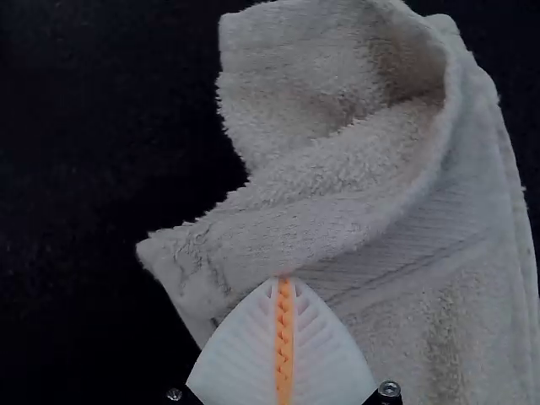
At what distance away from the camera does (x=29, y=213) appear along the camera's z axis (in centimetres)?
20.7

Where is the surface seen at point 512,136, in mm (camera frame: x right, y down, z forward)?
(101, -32, 173)

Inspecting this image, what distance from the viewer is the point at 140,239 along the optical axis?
0.191 meters

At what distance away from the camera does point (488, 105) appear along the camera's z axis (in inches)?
6.27

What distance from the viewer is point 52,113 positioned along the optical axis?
0.219 meters

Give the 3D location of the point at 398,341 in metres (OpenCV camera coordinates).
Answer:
(0.041, 0.044, 0.146)

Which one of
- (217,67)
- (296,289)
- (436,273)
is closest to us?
(296,289)

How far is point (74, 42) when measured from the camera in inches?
9.09

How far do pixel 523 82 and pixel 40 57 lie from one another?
0.871ft

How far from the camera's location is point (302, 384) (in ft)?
0.333

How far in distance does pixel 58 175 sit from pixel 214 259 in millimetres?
121

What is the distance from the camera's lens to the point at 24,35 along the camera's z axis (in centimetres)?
24.7

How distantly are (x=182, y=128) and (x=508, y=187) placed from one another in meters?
0.138

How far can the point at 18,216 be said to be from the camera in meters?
0.208

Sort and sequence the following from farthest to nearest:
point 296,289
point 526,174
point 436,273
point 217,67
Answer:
point 217,67 → point 526,174 → point 436,273 → point 296,289

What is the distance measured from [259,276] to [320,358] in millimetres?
31

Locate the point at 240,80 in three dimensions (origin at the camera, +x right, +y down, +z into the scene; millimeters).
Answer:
(-14, -50, 171)

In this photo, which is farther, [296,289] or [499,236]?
[499,236]

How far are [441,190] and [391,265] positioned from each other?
1.25 inches

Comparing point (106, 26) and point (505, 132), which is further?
point (106, 26)

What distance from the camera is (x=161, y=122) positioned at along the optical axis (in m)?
0.203

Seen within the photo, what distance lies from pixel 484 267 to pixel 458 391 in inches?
1.86

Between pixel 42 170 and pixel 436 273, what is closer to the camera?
pixel 436 273
